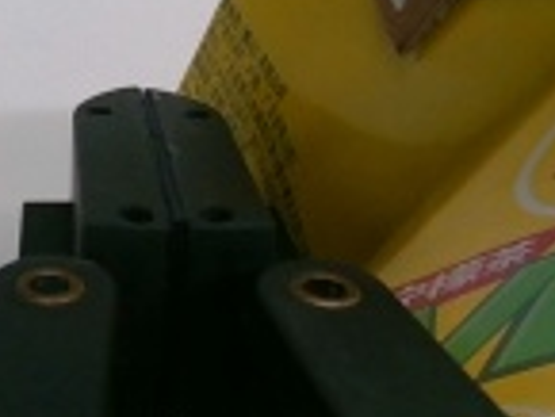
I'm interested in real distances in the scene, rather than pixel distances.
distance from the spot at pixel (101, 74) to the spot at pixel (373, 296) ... 12.4 centimetres
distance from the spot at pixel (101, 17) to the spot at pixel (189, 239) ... 12.9 centimetres
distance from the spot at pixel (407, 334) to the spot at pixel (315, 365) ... 0.9 centimetres
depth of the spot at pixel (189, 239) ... 8.0 centimetres
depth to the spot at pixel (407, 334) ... 7.1 centimetres
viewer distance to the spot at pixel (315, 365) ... 6.6 centimetres
